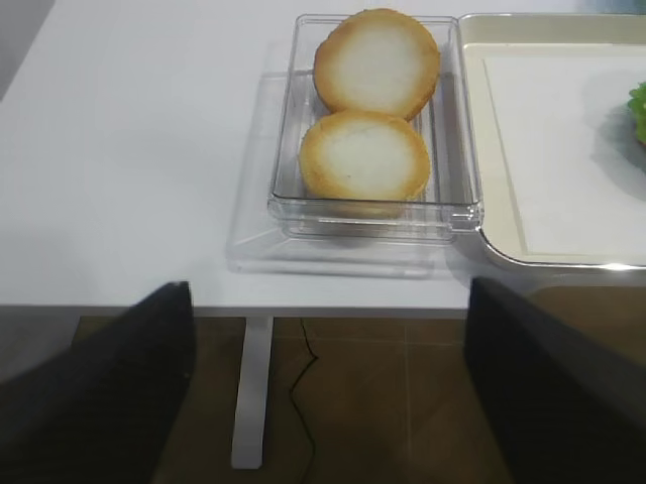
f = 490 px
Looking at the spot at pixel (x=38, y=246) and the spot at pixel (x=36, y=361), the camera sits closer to the spot at pixel (x=38, y=246).
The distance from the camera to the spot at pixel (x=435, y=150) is 39 cm.
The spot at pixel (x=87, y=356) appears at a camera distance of 8 cm.
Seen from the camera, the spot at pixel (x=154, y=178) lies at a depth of 39 cm.
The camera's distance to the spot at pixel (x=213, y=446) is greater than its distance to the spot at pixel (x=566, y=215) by 66 cm.
